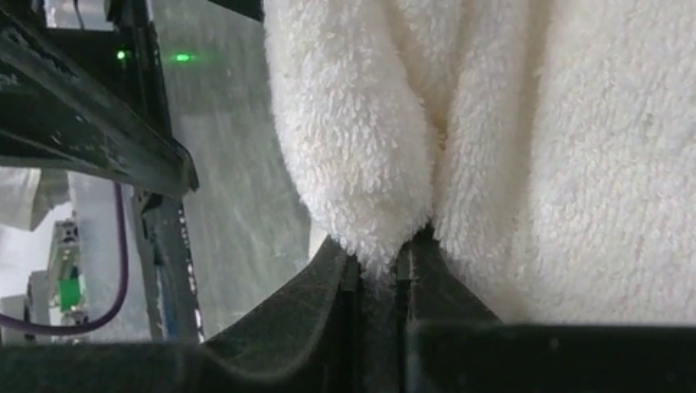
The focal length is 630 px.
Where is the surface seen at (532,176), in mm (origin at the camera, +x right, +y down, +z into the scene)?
(39, -4, 130)

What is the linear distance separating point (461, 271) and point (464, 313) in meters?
0.038

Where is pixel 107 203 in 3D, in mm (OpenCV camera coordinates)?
(-240, 6, 659)

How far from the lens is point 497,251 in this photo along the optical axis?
129mm

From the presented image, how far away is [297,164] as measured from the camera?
123 millimetres

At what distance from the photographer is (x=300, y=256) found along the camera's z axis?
0.848ft

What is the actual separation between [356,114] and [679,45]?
0.060 m

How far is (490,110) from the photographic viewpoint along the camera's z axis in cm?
12.5

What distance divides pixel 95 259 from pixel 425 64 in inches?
27.65

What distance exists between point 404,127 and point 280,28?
0.101ft

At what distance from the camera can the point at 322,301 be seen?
92 millimetres

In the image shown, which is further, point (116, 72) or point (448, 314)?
point (116, 72)

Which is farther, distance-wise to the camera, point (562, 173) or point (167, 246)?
point (167, 246)

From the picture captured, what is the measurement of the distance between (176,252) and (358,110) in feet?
1.099

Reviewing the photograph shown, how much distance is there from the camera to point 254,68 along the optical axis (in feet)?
0.944

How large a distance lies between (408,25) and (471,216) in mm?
40

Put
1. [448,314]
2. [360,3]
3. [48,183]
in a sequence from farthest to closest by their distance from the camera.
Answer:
[48,183]
[360,3]
[448,314]

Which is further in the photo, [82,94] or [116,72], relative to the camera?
[116,72]

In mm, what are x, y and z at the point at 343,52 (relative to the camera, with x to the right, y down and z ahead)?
(-1, -27, 117)

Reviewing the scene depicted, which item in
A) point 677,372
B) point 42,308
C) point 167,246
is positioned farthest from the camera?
point 42,308

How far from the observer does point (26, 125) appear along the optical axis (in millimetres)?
148

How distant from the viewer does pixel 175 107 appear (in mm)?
410

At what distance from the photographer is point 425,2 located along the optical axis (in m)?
0.119
